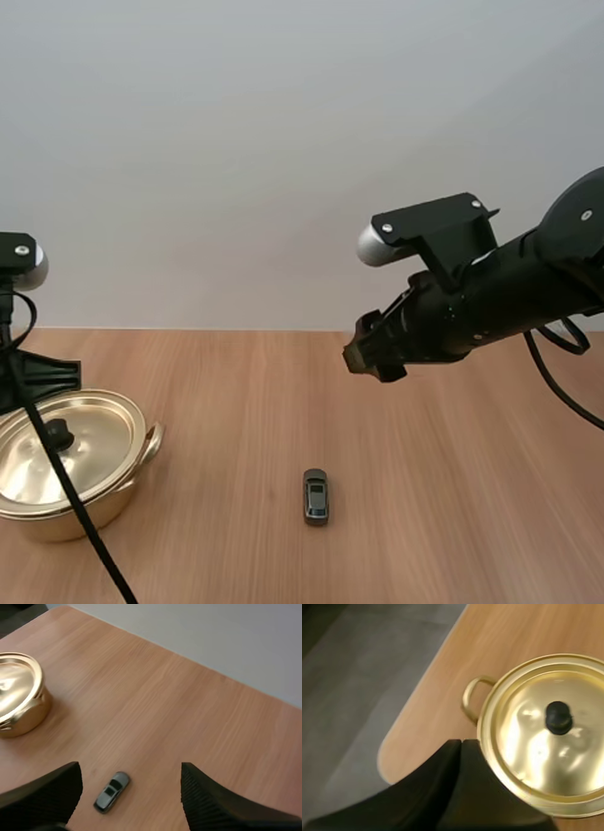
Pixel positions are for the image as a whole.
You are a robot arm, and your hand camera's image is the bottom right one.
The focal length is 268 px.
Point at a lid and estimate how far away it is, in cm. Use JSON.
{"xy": [590, 731], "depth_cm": 25.1}
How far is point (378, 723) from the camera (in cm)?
135.7
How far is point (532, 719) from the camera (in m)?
0.272
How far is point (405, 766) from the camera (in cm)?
36.2
